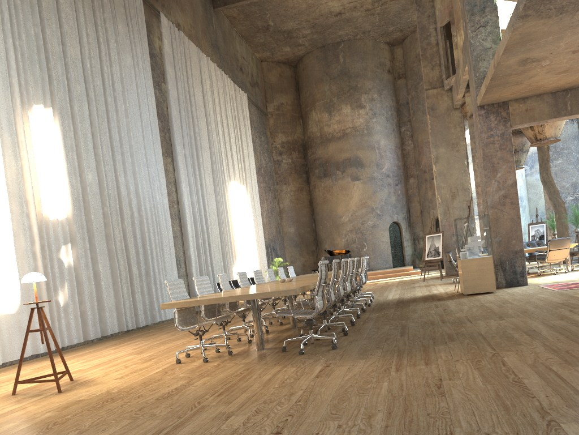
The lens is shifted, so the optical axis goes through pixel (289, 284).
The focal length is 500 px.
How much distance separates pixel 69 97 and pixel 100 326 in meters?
4.60

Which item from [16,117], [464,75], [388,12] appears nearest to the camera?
[16,117]

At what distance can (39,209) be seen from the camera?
8.59 metres

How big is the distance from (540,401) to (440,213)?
15175mm

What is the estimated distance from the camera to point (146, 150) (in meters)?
12.5

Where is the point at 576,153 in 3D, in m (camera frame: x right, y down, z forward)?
(9.12, -4.17, 15.79)

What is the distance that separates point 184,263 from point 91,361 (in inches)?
285

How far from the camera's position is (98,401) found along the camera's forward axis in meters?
4.52

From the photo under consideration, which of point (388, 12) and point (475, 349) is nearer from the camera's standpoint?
point (475, 349)

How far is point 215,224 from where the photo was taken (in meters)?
16.5

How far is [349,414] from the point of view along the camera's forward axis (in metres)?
3.22

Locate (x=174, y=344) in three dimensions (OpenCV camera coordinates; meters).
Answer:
(-1.84, 0.95, 7.94)

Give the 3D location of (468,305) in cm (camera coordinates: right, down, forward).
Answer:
(300, 34, 832)

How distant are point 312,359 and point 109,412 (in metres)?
2.10

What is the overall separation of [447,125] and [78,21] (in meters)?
11.9

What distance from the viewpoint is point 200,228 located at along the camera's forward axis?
1510cm

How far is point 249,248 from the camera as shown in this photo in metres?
19.6

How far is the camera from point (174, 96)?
14471 mm

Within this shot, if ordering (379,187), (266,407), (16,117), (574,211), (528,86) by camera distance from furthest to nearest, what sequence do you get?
(379,187), (574,211), (528,86), (16,117), (266,407)

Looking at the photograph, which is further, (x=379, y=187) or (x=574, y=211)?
(x=379, y=187)

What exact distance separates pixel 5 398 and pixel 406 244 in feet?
72.2

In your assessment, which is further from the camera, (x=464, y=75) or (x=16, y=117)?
(x=464, y=75)

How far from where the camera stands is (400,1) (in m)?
21.0
